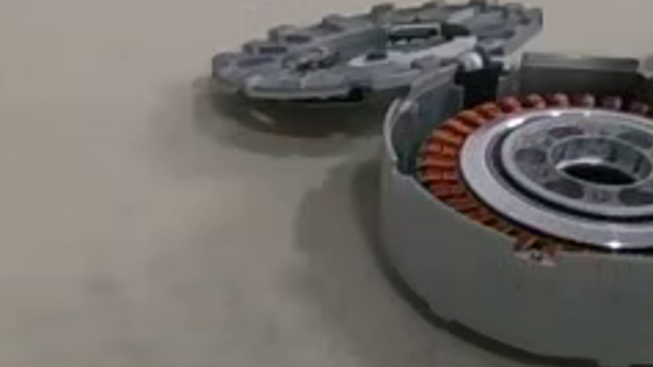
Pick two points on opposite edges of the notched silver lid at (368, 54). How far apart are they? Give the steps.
True size ≈ 8.5 cm
Edge pixels: (214, 87), (540, 18)
Apparent size = √((540 - 214)² + (87 - 18)²) = 333 px
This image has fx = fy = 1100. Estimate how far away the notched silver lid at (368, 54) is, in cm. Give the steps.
Distance from the camera = focal length × true size / apparent size = 1100 × 8.5 / 333 = 28.1 cm
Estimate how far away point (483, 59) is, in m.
0.258
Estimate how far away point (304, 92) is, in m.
0.270
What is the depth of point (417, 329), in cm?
20.3
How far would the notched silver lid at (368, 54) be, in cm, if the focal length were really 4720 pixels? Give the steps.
Distance from the camera = focal length × true size / apparent size = 4720 × 8.5 / 333 = 120.5 cm
